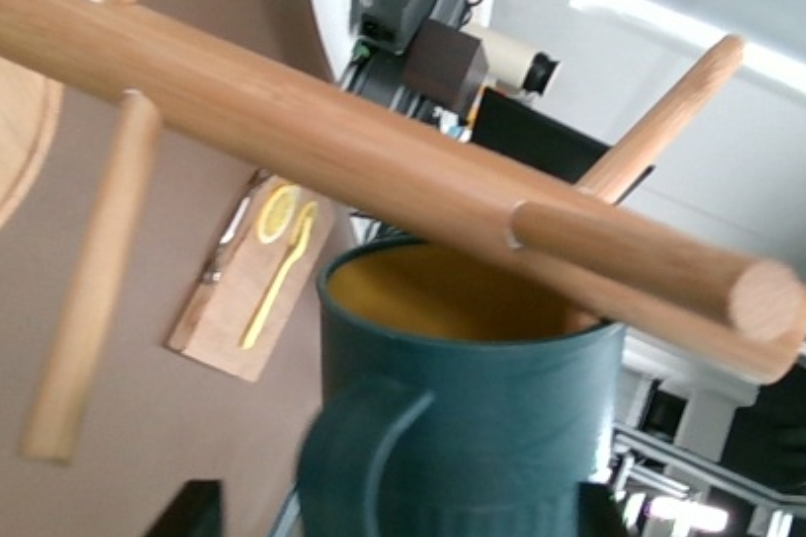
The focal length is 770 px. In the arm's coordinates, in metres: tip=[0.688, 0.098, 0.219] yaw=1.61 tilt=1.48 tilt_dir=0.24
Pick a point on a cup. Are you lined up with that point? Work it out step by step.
Cup: at (484, 490)
Spot straight below the gripper: left of the image
Error right in the image ~ 0.010 m
Error up in the image ~ -0.004 m
Image right, in the arm's axes = (cos(yaw), sin(yaw)) = (cos(1.61), sin(1.61)) = (-0.039, 0.999)
Image up, in the arm's axes = (-sin(yaw), cos(yaw)) = (-0.999, -0.039)
Move = error right * image right + error up * image up = 0.010 * (-0.039, 0.999) + (-0.004) * (-0.999, -0.039) = (0.004, 0.010) m
Goal = tip + move = (0.688, 0.098) + (0.004, 0.010) = (0.692, 0.108) m
Length of the move = sqrt(0.004**2 + 0.010**2) = 0.011 m
Lined up (within 0.02 m)? 0.011 < 0.02, so yes
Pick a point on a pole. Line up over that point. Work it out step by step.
Pole: at (208, 85)
Spot straight below the gripper: left of the image
Error right in the image ~ 0.067 m
Error up in the image ~ 0.010 m
Image right, in the arm's axes = (cos(yaw), sin(yaw)) = (cos(1.61), sin(1.61)) = (-0.039, 0.999)
Image up, in the arm's axes = (-sin(yaw), cos(yaw)) = (-0.999, -0.039)
Move = error right * image right + error up * image up = 0.067 * (-0.039, 0.999) + 0.010 * (-0.999, -0.039) = (-0.013, 0.067) m
Goal = tip + move = (0.688, 0.098) + (-0.013, 0.067) = (0.675, 0.165) m
Length of the move = sqrt((-0.013)**2 + 0.067**2) = 0.068 m
Lined up before the move (within 0.02 m)? 0.068 >= 0.02, so no
